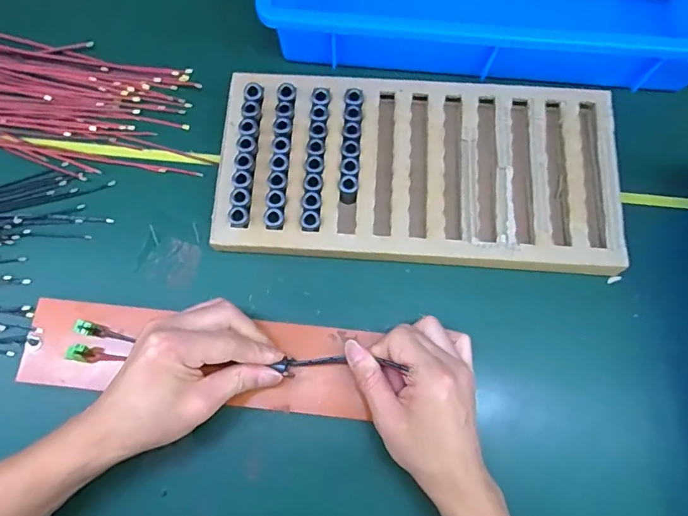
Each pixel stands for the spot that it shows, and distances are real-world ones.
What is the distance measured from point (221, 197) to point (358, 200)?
12.1cm

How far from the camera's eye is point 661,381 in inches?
16.15

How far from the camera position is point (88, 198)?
45.5 cm

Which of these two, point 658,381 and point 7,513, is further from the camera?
point 658,381

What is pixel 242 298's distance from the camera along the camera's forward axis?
0.429 meters

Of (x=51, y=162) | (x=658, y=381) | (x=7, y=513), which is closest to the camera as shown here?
(x=7, y=513)

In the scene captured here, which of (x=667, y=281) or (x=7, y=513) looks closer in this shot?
(x=7, y=513)

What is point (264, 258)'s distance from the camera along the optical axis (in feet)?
1.426

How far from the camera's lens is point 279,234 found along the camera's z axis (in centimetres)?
42.4

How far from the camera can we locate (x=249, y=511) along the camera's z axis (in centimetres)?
39.5

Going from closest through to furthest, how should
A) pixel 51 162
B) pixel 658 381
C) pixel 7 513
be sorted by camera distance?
pixel 7 513, pixel 658 381, pixel 51 162

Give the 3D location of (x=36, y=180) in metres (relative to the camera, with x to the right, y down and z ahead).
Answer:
(-0.287, -0.073, 0.455)

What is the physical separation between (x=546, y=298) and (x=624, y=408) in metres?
0.110

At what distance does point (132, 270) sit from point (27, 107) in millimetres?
202

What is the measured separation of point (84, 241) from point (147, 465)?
0.668 ft

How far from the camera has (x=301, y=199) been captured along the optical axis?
0.428 metres

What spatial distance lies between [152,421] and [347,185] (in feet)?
0.787

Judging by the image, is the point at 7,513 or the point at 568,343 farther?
the point at 568,343

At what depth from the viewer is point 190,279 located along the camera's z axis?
1.428ft

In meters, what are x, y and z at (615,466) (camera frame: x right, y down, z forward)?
(0.227, 0.174, 0.408)

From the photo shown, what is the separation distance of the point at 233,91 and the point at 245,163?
0.078 meters

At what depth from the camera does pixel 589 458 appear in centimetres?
41.4

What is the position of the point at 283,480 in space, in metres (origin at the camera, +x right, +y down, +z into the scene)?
(-0.050, 0.183, 0.401)
